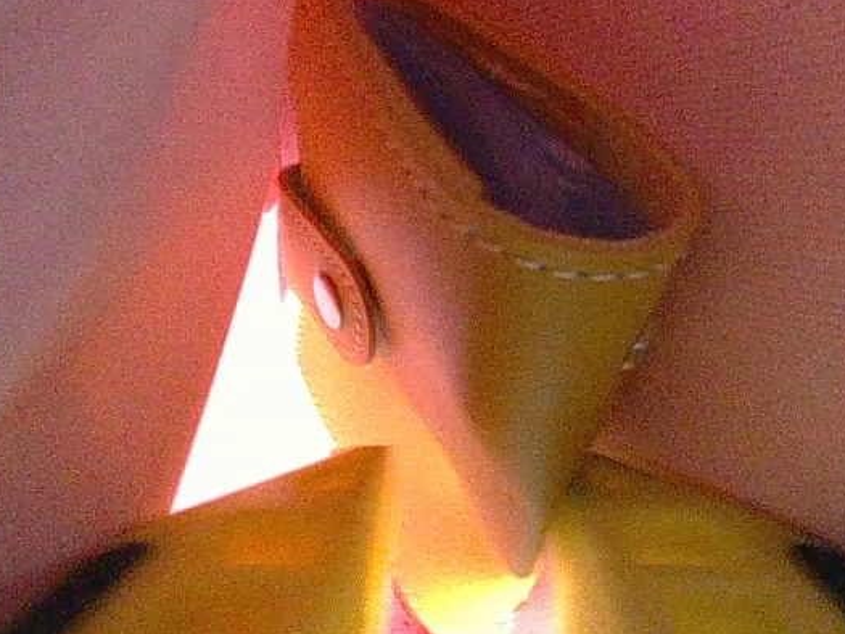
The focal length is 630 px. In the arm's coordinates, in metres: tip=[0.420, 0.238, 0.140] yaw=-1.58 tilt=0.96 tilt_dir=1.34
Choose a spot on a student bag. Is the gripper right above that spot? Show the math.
Student bag: at (823, 107)
Spot straight below the gripper: (474, 477)
Gap right in the image ≈ 0.036 m
Gap up in the image ≈ 0.055 m
Image right, in the arm's axes = (cos(yaw), sin(yaw)) = (cos(-1.58), sin(-1.58)) = (-0.009, -1.000)
Image up, in the arm's axes = (-sin(yaw), cos(yaw)) = (1.000, -0.009)
Move = gap right · image right + gap up · image up = 0.036 · (-0.009, -1.000) + 0.055 · (1.000, -0.009) = (0.055, -0.036) m
Goal = tip + move = (0.420, 0.238) + (0.055, -0.036) = (0.475, 0.202) m
Distance to move = √(0.055² + (-0.036)²) = 0.066 m
Lined up (within 0.02 m)? 0.066 ≥ 0.02, so no
